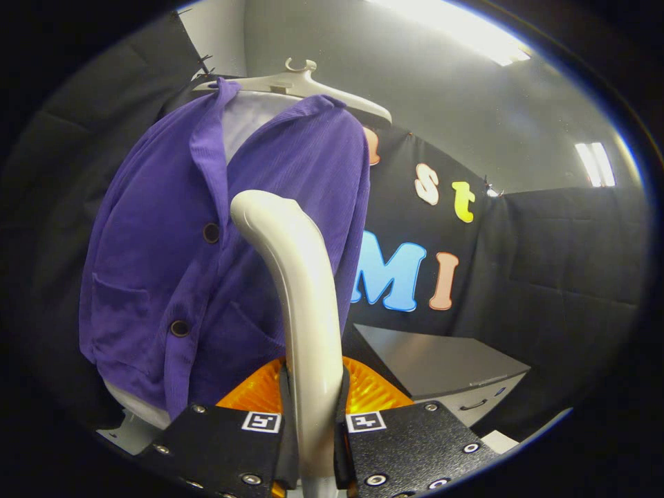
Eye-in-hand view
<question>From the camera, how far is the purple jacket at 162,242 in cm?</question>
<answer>About 20.0 cm</answer>
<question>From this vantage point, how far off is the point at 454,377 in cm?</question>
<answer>About 32.1 cm</answer>
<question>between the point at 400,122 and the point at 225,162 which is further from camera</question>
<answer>The point at 400,122</answer>
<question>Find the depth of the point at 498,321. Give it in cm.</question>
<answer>About 88.9 cm</answer>
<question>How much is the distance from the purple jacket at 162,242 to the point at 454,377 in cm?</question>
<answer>About 52.9 cm</answer>
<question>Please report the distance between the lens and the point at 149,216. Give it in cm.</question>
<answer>About 19.8 cm</answer>
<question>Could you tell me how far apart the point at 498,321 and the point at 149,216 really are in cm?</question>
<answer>About 137.5 cm</answer>
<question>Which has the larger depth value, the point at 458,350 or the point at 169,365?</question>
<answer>The point at 458,350</answer>
